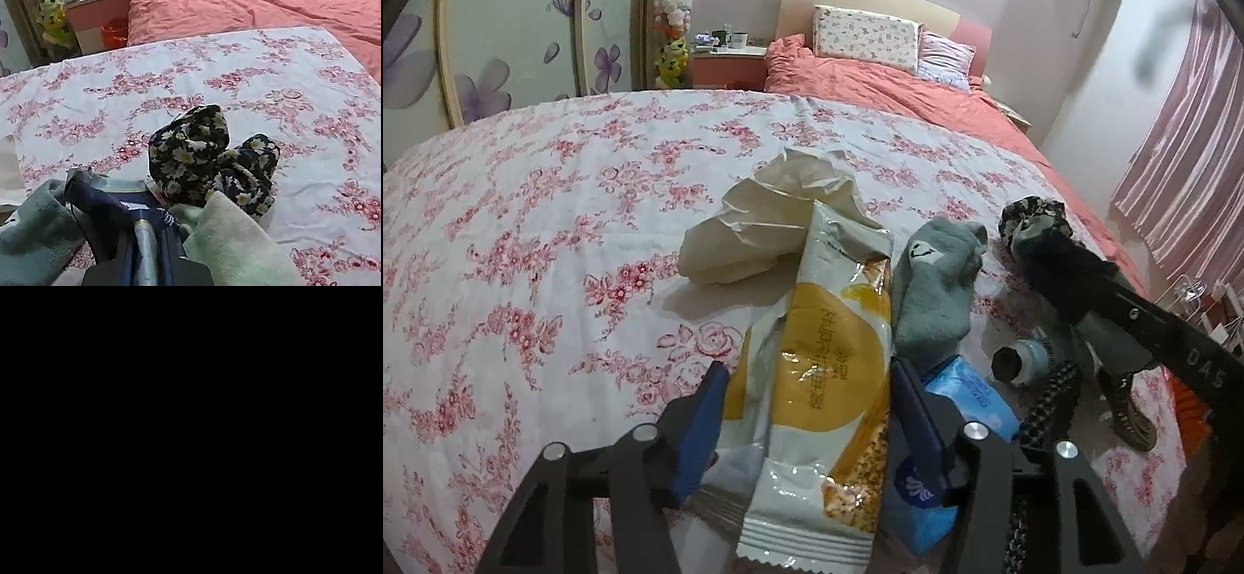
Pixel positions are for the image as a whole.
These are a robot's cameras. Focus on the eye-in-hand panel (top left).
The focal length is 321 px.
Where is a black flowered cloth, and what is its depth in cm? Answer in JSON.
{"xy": [211, 154], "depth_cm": 16.4}
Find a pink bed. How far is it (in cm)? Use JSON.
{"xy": [356, 30], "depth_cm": 85.4}
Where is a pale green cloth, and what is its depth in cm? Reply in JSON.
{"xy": [242, 253], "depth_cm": 12.6}
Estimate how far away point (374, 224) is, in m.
0.152
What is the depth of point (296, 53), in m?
0.300
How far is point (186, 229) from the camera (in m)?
0.149
